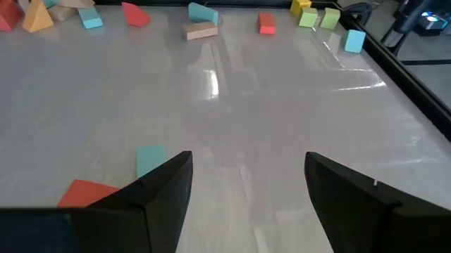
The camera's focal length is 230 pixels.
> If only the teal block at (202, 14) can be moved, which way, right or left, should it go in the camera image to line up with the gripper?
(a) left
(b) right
(b) right
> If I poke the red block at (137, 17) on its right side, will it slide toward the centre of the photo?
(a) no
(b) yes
(a) no
